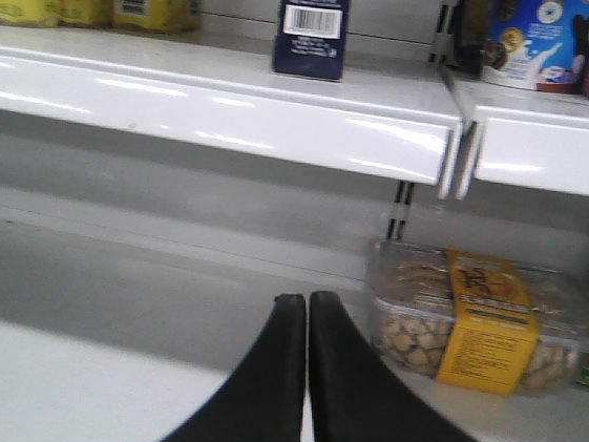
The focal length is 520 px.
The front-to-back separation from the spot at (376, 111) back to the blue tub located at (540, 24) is 8.5cm.
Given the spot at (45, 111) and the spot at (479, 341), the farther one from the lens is the spot at (479, 341).
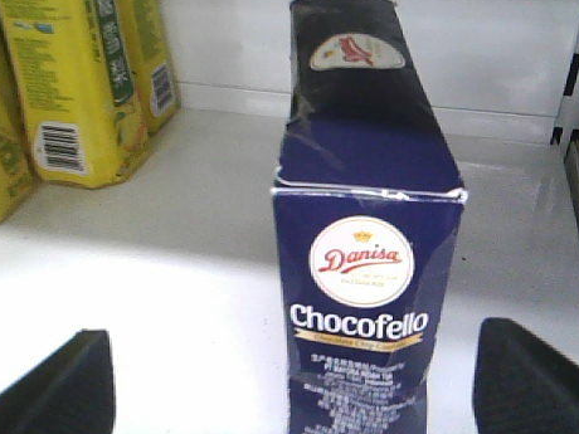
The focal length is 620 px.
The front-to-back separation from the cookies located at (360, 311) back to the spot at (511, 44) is 23.5cm.
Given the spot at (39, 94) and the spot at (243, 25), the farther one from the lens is the spot at (243, 25).
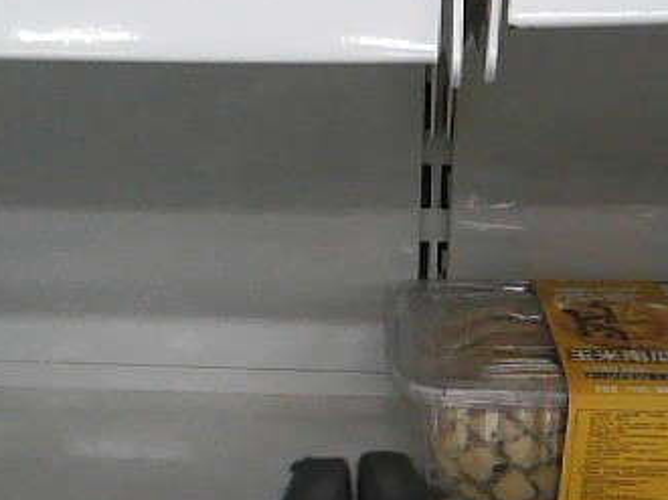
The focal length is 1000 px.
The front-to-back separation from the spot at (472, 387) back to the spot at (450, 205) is 13.7cm.
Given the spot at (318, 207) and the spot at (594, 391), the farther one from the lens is the spot at (318, 207).
